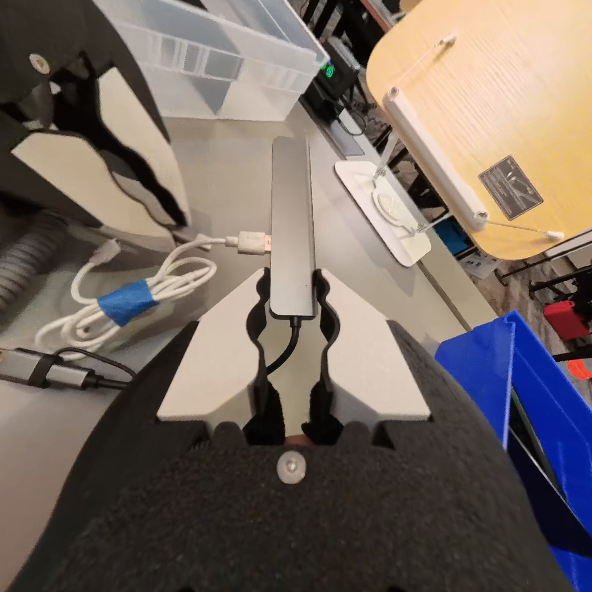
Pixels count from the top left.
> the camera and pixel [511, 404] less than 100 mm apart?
no
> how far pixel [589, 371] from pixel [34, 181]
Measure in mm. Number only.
2019
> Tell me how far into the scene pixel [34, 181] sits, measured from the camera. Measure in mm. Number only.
105
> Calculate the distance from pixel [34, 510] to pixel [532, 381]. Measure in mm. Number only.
487
